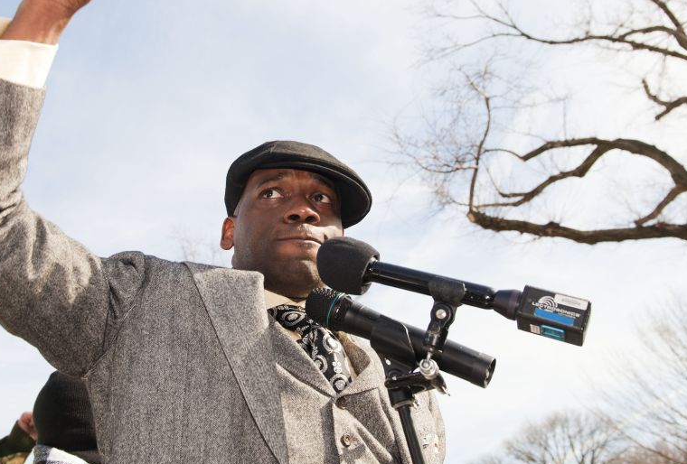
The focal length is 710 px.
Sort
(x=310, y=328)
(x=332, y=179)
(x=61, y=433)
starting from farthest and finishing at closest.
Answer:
(x=61, y=433) > (x=332, y=179) > (x=310, y=328)

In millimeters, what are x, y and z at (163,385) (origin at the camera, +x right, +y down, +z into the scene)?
(-467, 399, 1848)

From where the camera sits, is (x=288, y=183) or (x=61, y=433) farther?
(x=61, y=433)

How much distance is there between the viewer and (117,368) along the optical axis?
1.91m

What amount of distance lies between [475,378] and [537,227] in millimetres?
9190

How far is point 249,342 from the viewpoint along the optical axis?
1942mm

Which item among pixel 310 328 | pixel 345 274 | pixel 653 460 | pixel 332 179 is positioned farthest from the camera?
pixel 653 460

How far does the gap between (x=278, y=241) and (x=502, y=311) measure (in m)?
1.00

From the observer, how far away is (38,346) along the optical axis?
181 centimetres

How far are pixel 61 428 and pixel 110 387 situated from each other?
155 centimetres

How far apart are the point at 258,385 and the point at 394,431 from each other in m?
0.51

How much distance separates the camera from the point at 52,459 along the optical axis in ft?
10.2

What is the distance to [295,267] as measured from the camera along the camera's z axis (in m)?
2.47

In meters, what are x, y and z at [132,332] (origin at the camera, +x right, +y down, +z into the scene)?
(-0.57, 0.27, 1.93)

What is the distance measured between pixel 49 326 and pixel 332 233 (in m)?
1.12

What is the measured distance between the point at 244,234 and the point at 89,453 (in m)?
1.41

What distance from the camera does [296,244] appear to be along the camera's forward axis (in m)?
2.49

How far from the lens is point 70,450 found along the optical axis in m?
3.22

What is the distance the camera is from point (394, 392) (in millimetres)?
1742

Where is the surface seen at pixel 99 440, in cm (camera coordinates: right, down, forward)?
(-65, 56, 192)

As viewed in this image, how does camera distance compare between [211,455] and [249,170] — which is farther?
[249,170]

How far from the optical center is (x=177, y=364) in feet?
6.22

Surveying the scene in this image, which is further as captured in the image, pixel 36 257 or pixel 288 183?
pixel 288 183
